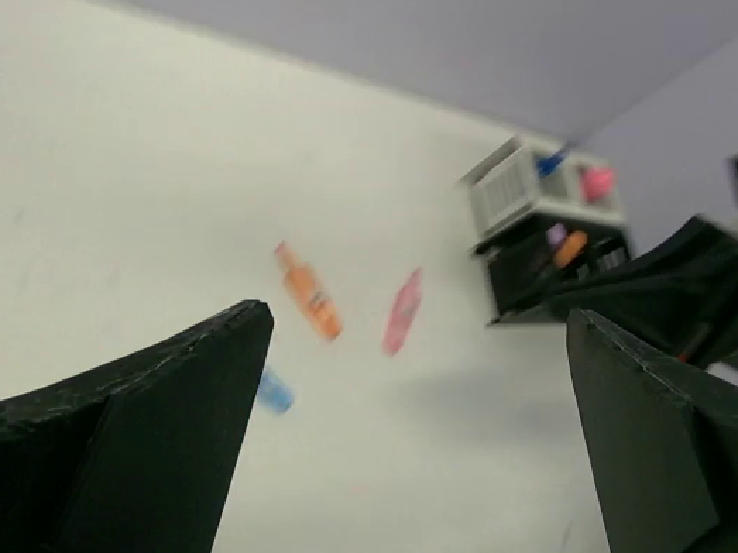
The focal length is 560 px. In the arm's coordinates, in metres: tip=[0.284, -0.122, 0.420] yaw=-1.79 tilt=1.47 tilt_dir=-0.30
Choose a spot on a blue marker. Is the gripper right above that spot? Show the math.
Blue marker: at (275, 397)
Where the gripper would land: (115, 495)
Error right in the picture ≈ 0.111 m
Error up in the picture ≈ 0.098 m
Picture right, in the arm's axes = (cos(yaw), sin(yaw)) = (cos(-1.79), sin(-1.79)) = (-0.217, -0.976)
Picture up, in the arm's axes = (-sin(yaw), cos(yaw)) = (0.976, -0.217)
Move = error right · picture right + error up · picture up = 0.111 · (-0.217, -0.976) + 0.098 · (0.976, -0.217) = (0.072, -0.130) m
Target = tip + move = (0.284, -0.122) + (0.072, -0.130) = (0.356, -0.252) m
Distance to move = √(0.072² + (-0.130)²) = 0.149 m
Lined up (within 0.02 m)? 0.149 ≥ 0.02, so no
